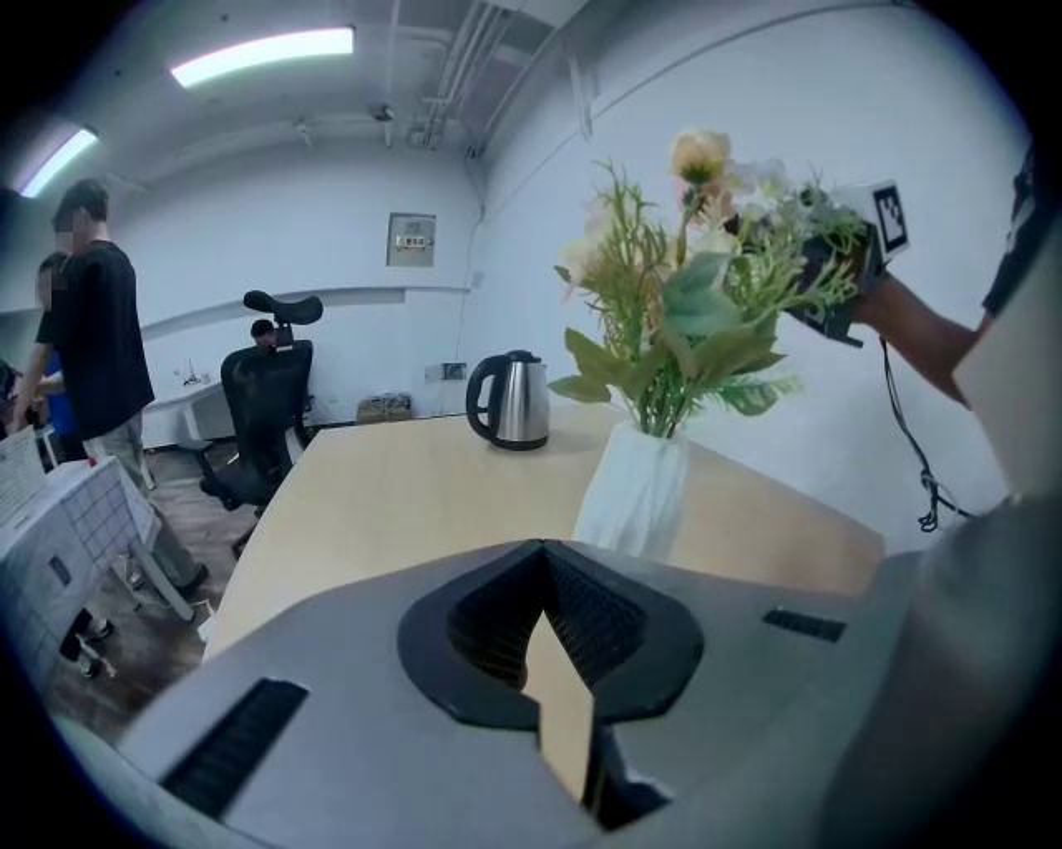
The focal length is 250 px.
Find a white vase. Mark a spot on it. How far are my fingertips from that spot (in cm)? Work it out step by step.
Where the fingertips would meet: pixel (552, 539), depth: about 11.0 cm
White vase: pixel (633, 503), depth: about 12.1 cm
Forward = object depth - fingertip depth = 12.1 - 11.0 = 1.1 cm
Right of the fingertips: about 4.2 cm
Down from the fingertips: about -1.3 cm
Straight-line distance = sqrt(forward^2 + right^2 + down^2) = sqrt(1.1^2 + 4.2^2 + (-1.3)^2) = 4.5 cm
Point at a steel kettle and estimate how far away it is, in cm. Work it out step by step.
Position in the image: (518, 402)
Edges: (467, 400), (548, 400)
Span in the image = 548 - 467 = 81 px
True span: about 18.2 cm
Distance = focal length * true span / span in the image = 250 * 18.2 / 81 = 56.2 cm
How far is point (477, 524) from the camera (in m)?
0.337
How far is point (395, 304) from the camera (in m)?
2.132
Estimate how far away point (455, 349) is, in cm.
250.6
